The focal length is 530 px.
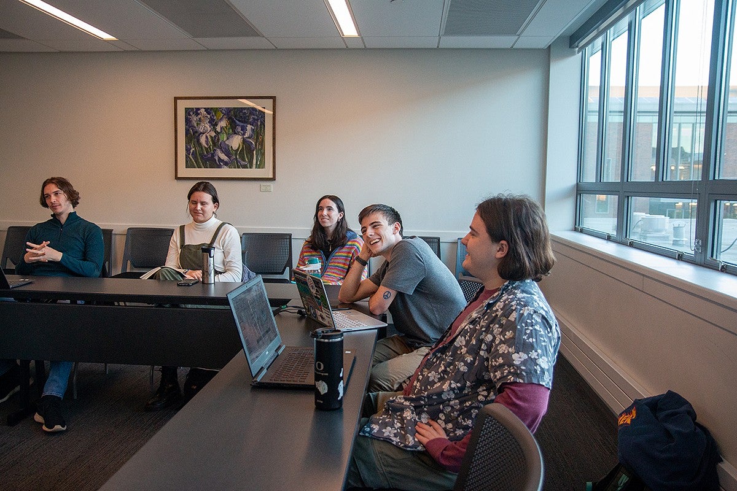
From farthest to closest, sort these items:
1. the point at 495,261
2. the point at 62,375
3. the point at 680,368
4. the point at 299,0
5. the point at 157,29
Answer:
1. the point at 157,29
2. the point at 299,0
3. the point at 62,375
4. the point at 680,368
5. the point at 495,261

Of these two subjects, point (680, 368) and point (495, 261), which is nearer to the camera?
point (495, 261)

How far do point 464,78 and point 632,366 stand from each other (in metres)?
3.06

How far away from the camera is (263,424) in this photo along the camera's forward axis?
4.25 feet

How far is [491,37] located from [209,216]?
2.76 m

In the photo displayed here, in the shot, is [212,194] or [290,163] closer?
[212,194]

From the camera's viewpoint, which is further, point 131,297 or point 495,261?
point 131,297

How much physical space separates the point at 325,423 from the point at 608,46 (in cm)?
397

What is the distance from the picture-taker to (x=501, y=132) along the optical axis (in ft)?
16.2

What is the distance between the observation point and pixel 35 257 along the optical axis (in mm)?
3348

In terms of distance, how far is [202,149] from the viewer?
5199 mm

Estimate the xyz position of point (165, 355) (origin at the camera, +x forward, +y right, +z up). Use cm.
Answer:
(271, -104, -56)

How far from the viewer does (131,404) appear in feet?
10.4

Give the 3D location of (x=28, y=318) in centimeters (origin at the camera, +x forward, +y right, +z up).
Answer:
(275, -177, -38)

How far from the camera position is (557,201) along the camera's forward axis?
4859mm

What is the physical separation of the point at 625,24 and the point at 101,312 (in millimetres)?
3874

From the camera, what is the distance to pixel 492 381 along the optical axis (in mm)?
1396

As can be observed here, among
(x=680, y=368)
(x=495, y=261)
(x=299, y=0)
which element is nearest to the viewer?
(x=495, y=261)

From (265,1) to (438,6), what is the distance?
4.02ft

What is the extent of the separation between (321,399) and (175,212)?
4390 mm

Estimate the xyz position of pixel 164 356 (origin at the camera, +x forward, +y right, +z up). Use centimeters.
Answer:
(271, -104, -57)

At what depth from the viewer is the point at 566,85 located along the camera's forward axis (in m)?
4.74

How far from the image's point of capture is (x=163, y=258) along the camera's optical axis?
199 inches
